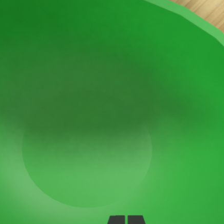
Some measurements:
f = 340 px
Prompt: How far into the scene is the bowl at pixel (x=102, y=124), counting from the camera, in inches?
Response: Approximately 7.2 inches

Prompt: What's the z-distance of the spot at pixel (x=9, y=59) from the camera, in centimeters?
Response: Approximately 15.5 centimeters

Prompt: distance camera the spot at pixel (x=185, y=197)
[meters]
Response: Approximately 0.185 meters

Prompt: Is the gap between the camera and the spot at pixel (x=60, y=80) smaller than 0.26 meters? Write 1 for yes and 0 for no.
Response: 1

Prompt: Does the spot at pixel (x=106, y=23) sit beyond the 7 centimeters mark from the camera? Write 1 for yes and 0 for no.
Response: 1

